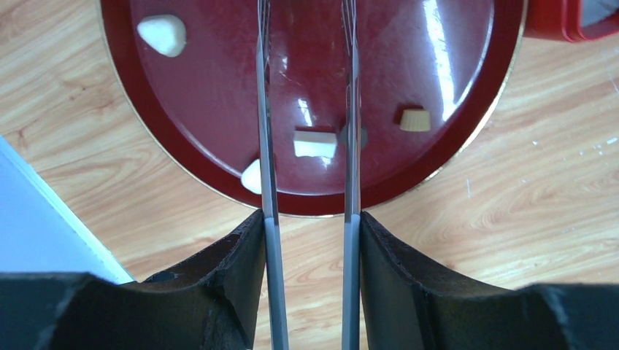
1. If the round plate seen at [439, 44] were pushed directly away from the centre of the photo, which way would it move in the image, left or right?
Right
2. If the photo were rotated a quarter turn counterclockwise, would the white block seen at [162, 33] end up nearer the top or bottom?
Bottom
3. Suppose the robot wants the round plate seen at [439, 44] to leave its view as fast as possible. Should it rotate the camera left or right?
Left
